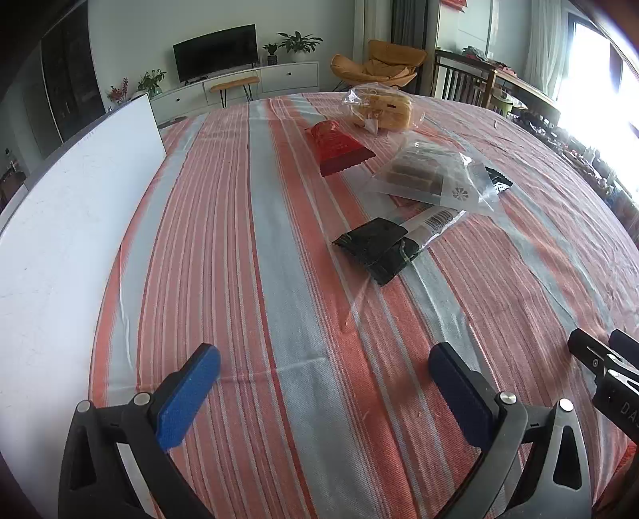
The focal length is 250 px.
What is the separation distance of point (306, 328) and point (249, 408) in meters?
0.050

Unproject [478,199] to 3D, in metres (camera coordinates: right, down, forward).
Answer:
(0.115, -0.056, 0.150)

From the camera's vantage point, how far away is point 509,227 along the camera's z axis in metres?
0.173

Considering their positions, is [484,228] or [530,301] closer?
[530,301]

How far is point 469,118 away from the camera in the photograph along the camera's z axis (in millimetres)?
383

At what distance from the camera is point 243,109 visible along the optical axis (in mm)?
369

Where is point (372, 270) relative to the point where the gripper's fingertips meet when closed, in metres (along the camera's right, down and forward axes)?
(0.028, -0.037, 0.005)

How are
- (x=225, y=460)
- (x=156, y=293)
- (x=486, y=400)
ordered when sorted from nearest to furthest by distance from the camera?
(x=486, y=400)
(x=225, y=460)
(x=156, y=293)

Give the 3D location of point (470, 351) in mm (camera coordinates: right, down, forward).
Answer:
(81, 42, 113)

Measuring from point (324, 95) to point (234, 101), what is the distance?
2382 mm

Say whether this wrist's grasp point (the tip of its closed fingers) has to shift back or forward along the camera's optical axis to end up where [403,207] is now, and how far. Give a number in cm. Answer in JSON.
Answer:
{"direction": "forward", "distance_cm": 3.9}

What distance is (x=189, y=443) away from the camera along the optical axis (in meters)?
0.086

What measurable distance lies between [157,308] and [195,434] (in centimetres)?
8.3

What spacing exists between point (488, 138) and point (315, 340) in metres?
0.449

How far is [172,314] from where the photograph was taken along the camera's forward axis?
12.9 centimetres

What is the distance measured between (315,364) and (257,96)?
2836mm

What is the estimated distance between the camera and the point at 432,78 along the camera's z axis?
1.645 meters

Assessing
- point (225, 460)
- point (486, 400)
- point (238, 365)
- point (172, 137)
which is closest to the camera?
point (486, 400)

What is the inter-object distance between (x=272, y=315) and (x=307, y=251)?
0.159 feet

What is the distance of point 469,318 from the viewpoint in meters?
0.125

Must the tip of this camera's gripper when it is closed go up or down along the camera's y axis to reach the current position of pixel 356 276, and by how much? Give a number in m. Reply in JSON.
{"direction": "up", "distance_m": 0.033}

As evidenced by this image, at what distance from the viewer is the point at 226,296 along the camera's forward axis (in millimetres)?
137

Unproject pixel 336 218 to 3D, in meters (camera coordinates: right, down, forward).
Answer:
(0.010, -0.040, 0.174)

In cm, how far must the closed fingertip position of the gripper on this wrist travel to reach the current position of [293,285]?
3.5

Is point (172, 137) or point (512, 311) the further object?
point (172, 137)

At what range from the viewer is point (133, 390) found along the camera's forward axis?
9.8cm

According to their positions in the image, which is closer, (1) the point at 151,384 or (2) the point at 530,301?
(1) the point at 151,384
